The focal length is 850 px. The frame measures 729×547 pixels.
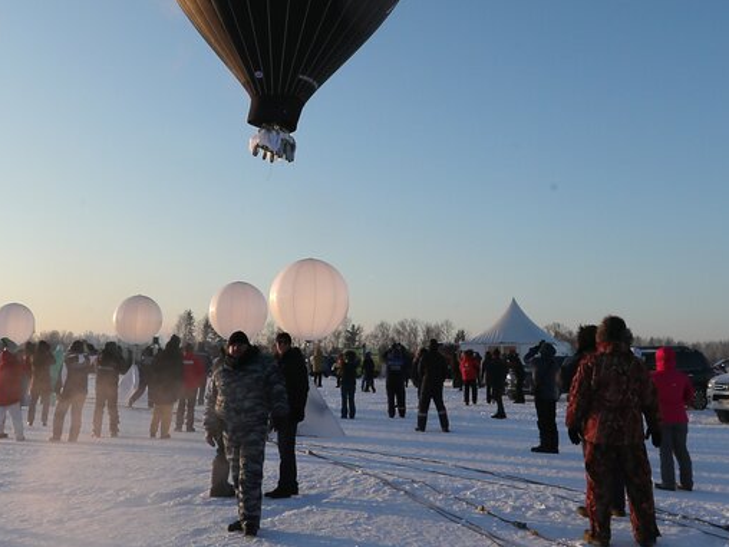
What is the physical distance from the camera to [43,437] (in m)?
15.4

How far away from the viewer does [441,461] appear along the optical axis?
38.4ft

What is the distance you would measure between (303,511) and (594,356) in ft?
10.3

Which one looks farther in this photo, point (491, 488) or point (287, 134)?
point (287, 134)

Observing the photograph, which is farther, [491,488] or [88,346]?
[88,346]

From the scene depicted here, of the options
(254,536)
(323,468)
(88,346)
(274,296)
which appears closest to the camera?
(254,536)

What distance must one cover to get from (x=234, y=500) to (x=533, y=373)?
617cm

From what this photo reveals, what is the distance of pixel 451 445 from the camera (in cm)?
1386

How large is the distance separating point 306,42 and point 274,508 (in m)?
8.80

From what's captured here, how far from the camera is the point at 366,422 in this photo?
19.5 meters

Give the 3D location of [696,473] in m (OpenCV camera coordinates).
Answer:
(4.22, 2.53, 10.47)

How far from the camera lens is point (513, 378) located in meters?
29.1

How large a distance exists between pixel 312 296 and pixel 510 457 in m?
15.5

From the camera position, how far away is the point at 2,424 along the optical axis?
574 inches

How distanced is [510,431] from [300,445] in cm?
491

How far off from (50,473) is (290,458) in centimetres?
347

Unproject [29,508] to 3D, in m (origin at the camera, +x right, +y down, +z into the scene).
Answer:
(-2.96, 2.10, 8.31)

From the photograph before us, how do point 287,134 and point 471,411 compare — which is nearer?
point 287,134

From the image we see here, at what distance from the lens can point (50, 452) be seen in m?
12.9

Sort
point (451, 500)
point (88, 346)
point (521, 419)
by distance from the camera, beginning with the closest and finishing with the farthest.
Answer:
point (451, 500) < point (88, 346) < point (521, 419)

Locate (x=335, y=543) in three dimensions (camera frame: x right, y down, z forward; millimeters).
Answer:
(-190, 2048, 6723)

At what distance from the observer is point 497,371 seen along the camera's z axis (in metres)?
22.6

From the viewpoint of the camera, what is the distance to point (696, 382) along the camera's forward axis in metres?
23.5
